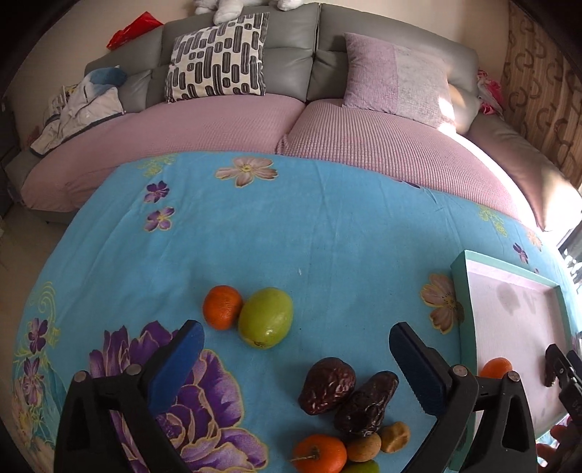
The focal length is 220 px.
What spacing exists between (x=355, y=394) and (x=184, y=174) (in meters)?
0.344

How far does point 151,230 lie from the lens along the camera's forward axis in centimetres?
22.6

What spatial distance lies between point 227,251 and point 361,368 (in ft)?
0.544

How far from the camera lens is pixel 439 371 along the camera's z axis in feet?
0.211

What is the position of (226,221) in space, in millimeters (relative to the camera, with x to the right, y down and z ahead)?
(-77, -39, 242)

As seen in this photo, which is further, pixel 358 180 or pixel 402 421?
pixel 358 180

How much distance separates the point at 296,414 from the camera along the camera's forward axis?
13.5 cm

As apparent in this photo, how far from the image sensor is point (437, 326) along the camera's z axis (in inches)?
7.11

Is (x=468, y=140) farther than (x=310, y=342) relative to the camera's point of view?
Yes

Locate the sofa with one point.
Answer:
[309,44]

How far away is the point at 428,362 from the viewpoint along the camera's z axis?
0.071m

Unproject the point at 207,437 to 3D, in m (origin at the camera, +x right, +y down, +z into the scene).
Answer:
(-0.065, 0.133, 0.115)

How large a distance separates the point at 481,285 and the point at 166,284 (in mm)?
357

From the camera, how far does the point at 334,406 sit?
0.128 meters

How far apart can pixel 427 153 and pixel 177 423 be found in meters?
0.596

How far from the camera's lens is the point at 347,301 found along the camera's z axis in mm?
195

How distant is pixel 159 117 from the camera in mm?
494

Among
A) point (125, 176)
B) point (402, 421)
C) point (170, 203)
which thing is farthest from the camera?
point (125, 176)

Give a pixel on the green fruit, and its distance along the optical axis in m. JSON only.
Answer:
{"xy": [266, 317], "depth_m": 0.154}
